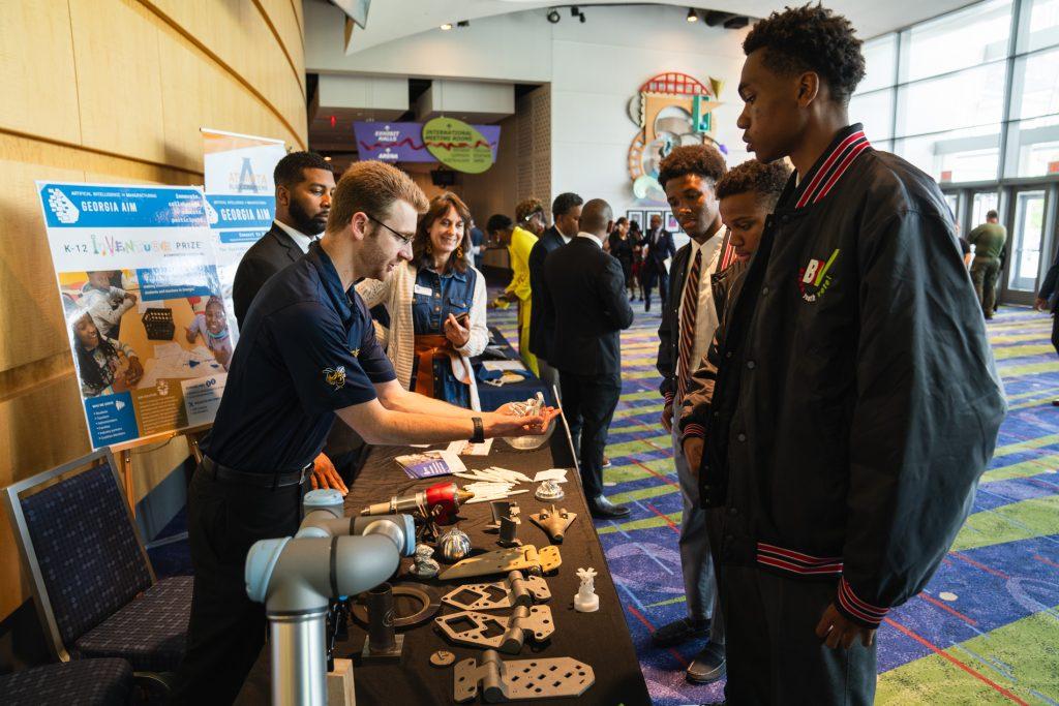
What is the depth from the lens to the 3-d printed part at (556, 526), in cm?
171.4
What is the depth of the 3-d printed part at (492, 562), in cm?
150.3
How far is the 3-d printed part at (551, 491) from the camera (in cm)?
189.6
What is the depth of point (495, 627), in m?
1.261
